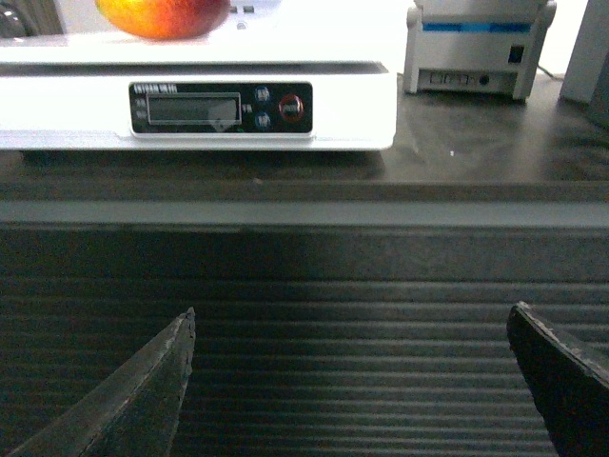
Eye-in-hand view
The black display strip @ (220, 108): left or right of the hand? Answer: left
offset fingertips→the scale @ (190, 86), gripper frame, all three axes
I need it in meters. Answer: left: 0.098 m, up: 0.027 m and forward: 0.214 m
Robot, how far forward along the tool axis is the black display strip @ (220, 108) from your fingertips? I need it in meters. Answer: 0.209 m
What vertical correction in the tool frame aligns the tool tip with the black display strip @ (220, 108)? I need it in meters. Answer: up: 0.012 m
